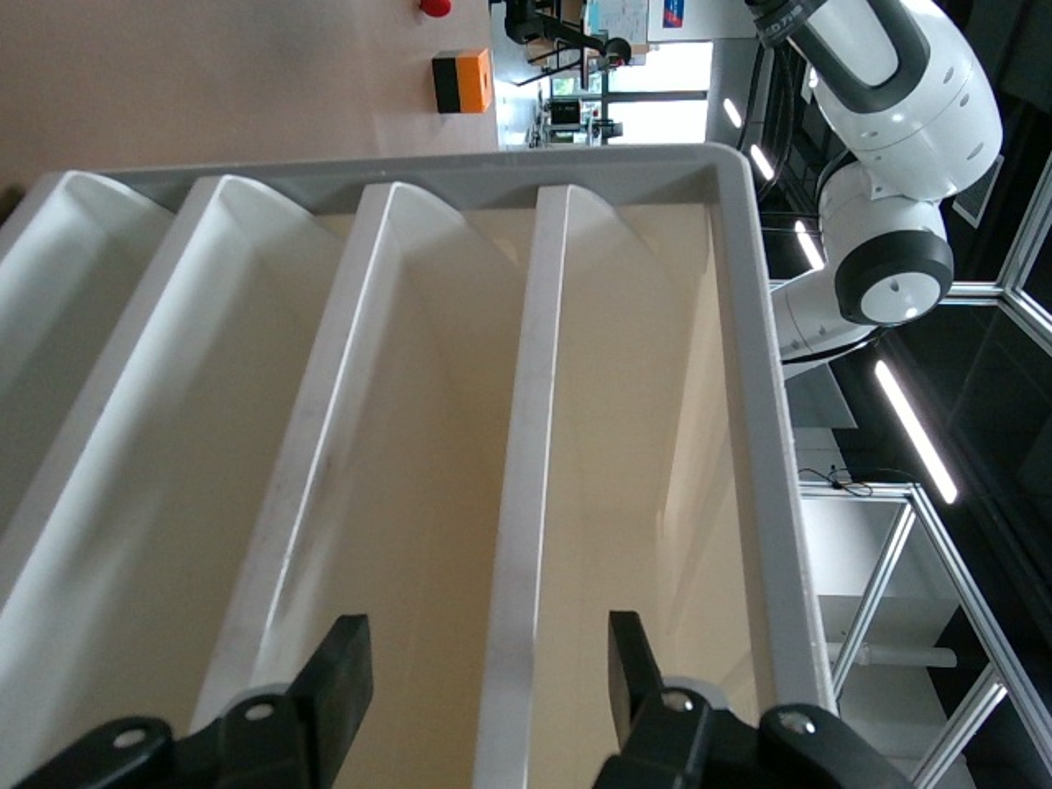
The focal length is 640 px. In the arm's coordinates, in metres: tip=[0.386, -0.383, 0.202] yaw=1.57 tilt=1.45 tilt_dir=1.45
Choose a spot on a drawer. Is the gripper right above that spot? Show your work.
Drawer: pixel (526, 493)
Spot straight below the gripper: (298, 631)
Error right in the image ≈ 0.017 m
Error up in the image ≈ 0.034 m
Image right, in the arm's axes = (cos(yaw), sin(yaw)) = (cos(1.57), sin(1.57)) = (0.001, 1.000)
Image up, in the arm's axes = (-sin(yaw), cos(yaw)) = (-1.000, 0.001)
Move = error right · image right + error up · image up = 0.017 · (0.001, 1.000) + 0.034 · (-1.000, 0.001) = (-0.034, 0.017) m
Target = tip + move = (0.386, -0.383) + (-0.034, 0.017) = (0.352, -0.366) m
Length of the move = √((-0.034)² + 0.017²) = 0.038 m
Lined up (within 0.02 m)? 0.038 ≥ 0.02, so no
